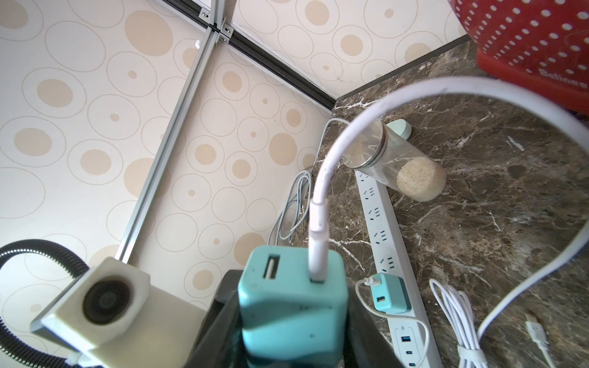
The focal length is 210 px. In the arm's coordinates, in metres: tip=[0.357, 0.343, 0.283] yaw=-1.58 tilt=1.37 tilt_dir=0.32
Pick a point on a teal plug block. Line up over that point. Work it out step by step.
Teal plug block: pixel (293, 311)
Where the gripper would land: (528, 344)
Error right in the picture ≈ 0.021 m (measured parallel to the ground, though from here the point appears left of the landing spot)
Error up in the picture ≈ -0.010 m (measured parallel to the ground, though from here the point appears above the landing spot)
Picture right, in the arm's axes = (cos(yaw), sin(yaw)) = (cos(-1.58), sin(-1.58)) = (-0.009, -1.000)
Picture up, in the arm's axes = (-sin(yaw), cos(yaw)) = (1.000, -0.009)
Move = error right * picture right + error up * picture up = 0.021 * (-0.009, -1.000) + (-0.010) * (1.000, -0.009) = (-0.010, -0.021) m
New position = tip + move = (0.357, 0.343) + (-0.010, -0.021) = (0.347, 0.322) m
Length of the move = sqrt((-0.010)^2 + (-0.021)^2) = 0.023 m
Lined up already (within 0.02 m)? 0.023 >= 0.02, so no
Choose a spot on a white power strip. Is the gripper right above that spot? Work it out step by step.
White power strip: pixel (389, 252)
Where the gripper would land: (528, 344)
Error right in the picture ≈ -0.094 m
Error up in the picture ≈ 0.116 m
Picture right, in the arm's axes = (cos(yaw), sin(yaw)) = (cos(-1.58), sin(-1.58)) = (-0.009, -1.000)
Picture up, in the arm's axes = (-sin(yaw), cos(yaw)) = (1.000, -0.009)
Move = error right * picture right + error up * picture up = -0.094 * (-0.009, -1.000) + 0.116 * (1.000, -0.009) = (0.117, 0.093) m
New position = tip + move = (0.357, 0.343) + (0.117, 0.093) = (0.474, 0.436) m
Length of the move = sqrt(0.117^2 + 0.093^2) = 0.149 m
Lined up (within 0.02 m)? 0.149 >= 0.02, so no
